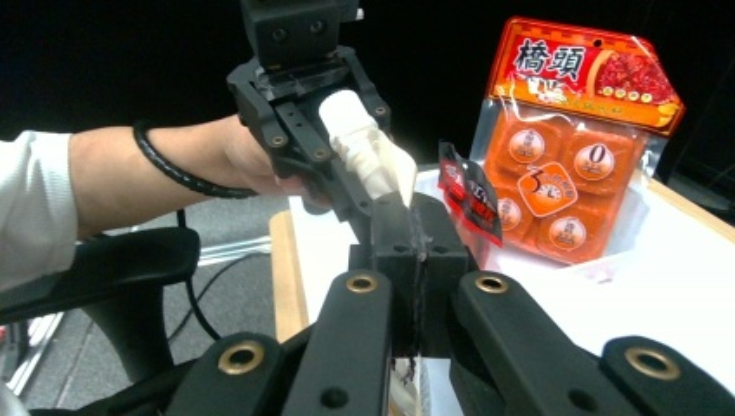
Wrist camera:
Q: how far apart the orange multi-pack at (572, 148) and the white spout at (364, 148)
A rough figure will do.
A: approx. 33 cm
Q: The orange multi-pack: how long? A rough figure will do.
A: approx. 24 cm
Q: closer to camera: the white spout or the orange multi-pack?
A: the white spout
